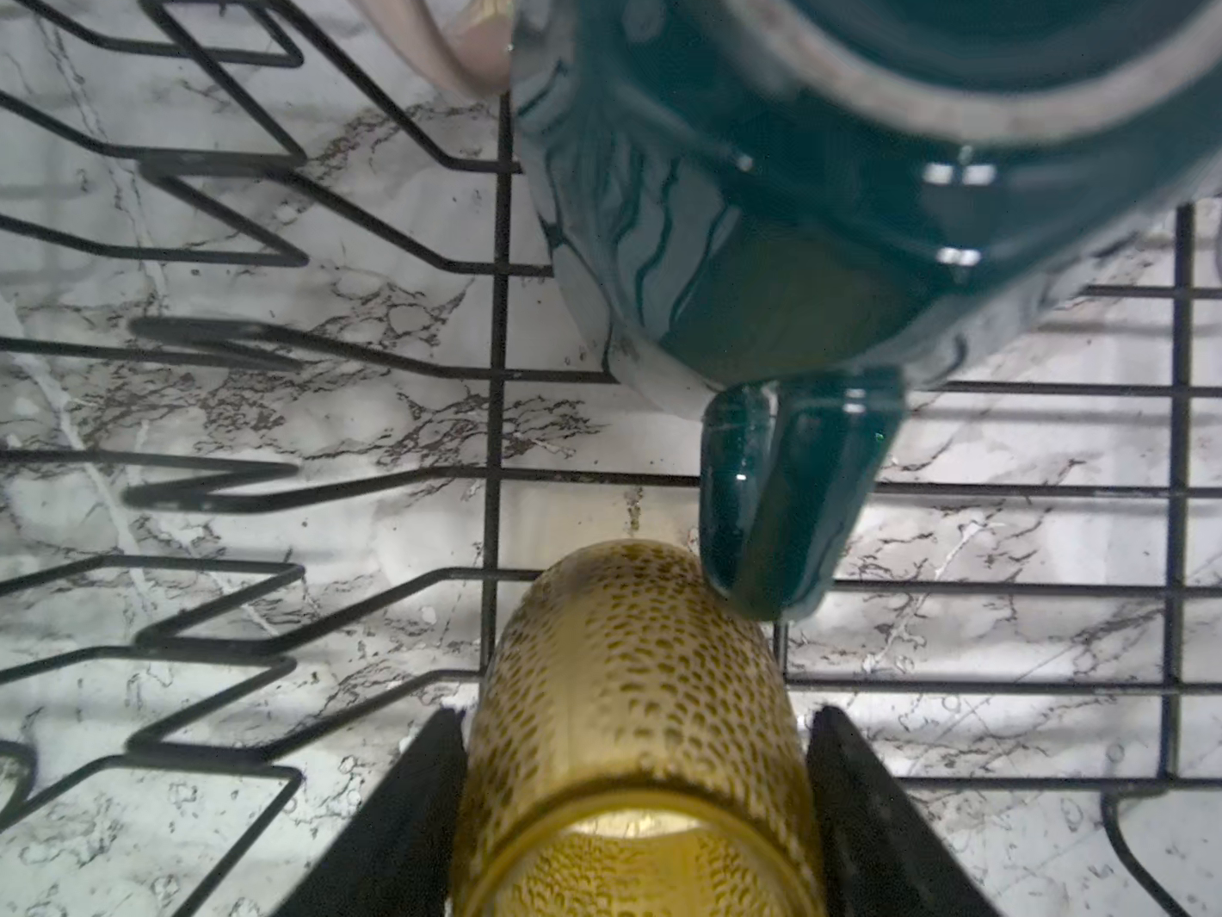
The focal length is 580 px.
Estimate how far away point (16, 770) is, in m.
0.179
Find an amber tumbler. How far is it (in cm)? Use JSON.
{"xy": [637, 797], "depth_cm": 7.2}
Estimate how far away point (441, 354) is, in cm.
17.8
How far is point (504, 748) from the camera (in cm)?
8.0
